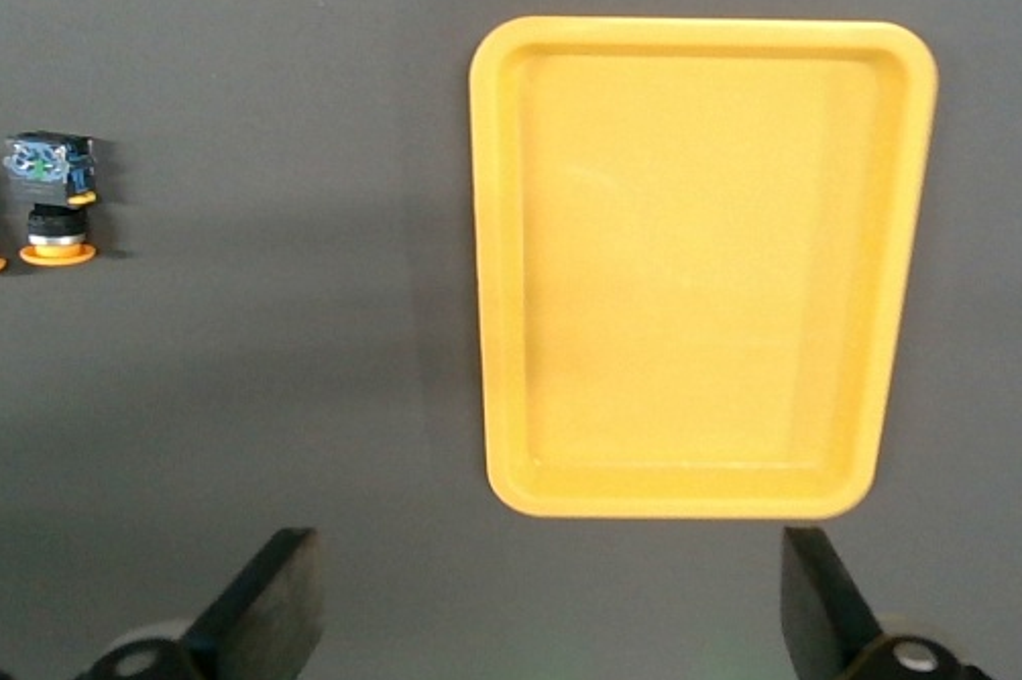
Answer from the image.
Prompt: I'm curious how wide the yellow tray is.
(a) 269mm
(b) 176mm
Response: a

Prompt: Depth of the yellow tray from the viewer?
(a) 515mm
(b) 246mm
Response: a

